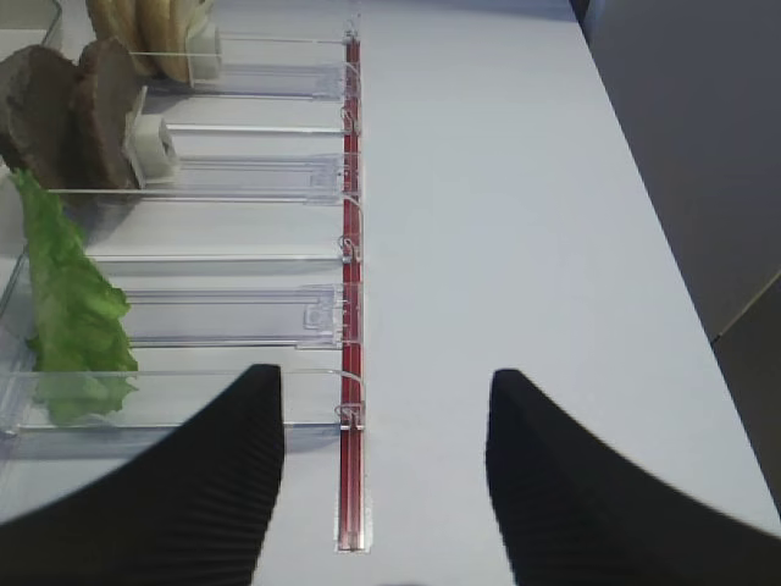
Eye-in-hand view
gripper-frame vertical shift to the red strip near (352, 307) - Down by 7.4 cm.
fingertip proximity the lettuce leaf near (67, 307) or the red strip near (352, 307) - The lettuce leaf.
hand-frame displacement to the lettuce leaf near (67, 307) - Left by 13.6 cm / down by 3.8 cm / forward by 12.6 cm.
